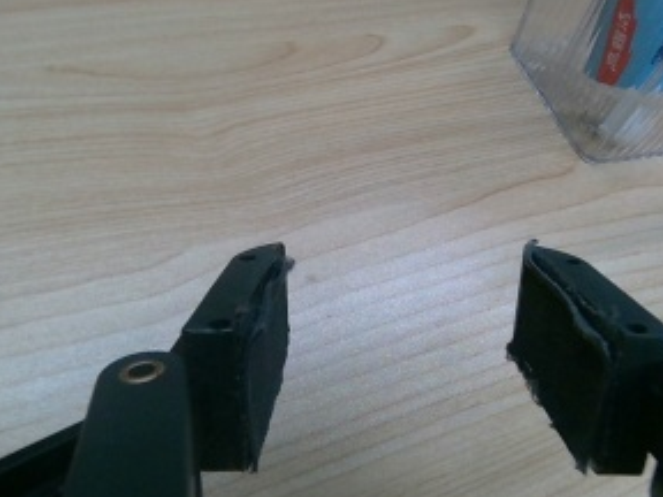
1. Which of point column 8, row 470 and point column 226, row 495 is the camera farther from?
Point column 226, row 495.
2. How far does point column 272, row 63 lie from the point of view of this shot, in millimeters? No need to be exact. Spell it out.
Two hundred fifteen millimetres.
3. Could you estimate how far point column 530, row 72 is from the camera, in millimeters? No need to be exact. Spell it out.
Two hundred twenty-nine millimetres.
4. Does the camera see point column 491, row 304 at a greater distance than point column 67, row 26? Yes or no?
No.
